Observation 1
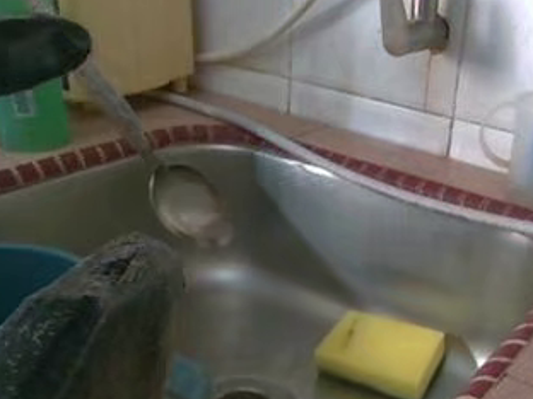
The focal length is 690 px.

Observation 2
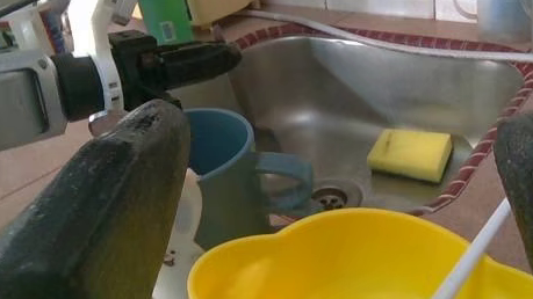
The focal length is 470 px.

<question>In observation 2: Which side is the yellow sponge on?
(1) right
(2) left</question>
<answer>(1)</answer>
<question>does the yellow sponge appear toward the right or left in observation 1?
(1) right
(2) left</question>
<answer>(1)</answer>
